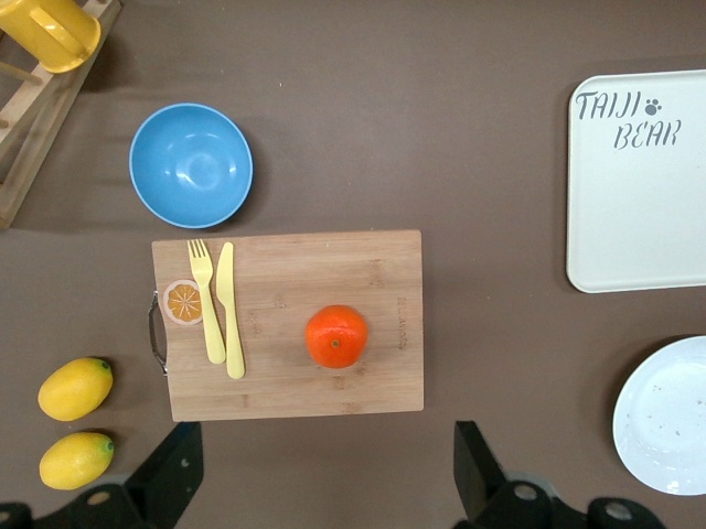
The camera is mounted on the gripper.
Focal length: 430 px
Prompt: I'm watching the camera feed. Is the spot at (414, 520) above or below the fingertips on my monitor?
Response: below

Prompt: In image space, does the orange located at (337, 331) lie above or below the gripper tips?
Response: above

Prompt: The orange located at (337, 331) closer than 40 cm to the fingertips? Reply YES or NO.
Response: YES

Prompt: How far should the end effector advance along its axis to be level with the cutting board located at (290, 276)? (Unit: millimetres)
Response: 371 mm

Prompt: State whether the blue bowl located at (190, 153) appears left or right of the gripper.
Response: left

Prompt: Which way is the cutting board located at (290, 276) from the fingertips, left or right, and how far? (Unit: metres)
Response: left: 0.072 m

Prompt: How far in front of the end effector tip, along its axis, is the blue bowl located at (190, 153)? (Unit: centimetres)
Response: 35.4 cm

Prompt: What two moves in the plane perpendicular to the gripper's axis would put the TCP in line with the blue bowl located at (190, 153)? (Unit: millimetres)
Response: left: 187 mm; up: 168 mm

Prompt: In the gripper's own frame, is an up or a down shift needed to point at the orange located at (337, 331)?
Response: down

